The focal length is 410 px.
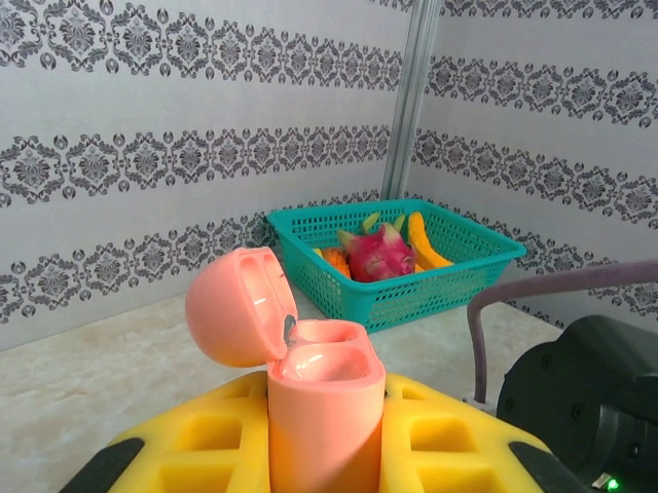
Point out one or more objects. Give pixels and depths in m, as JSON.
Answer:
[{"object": "pink charging case", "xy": [321, 394], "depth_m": 0.065}]

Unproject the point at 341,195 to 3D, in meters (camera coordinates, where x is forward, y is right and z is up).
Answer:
(0.788, 0.038, 0.105)

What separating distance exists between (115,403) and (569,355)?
1.355 ft

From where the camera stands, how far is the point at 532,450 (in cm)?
6.1

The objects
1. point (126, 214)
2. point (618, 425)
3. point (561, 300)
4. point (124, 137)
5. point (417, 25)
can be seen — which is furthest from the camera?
point (417, 25)

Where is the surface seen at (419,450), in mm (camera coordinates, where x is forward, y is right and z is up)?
(72, 18, -36)

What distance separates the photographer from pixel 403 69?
2.537 feet

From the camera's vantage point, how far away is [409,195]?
86.3 cm

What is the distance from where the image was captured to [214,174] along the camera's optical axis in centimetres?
57.2

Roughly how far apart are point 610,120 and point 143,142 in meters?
0.649

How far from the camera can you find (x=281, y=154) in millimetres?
645

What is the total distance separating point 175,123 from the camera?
50.6 cm

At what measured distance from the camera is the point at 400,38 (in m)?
0.742

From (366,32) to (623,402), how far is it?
68.4 centimetres

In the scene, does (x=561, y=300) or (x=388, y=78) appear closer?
(x=561, y=300)

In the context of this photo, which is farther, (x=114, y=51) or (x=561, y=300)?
(x=561, y=300)

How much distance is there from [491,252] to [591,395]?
1.867 ft

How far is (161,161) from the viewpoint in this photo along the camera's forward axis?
511mm
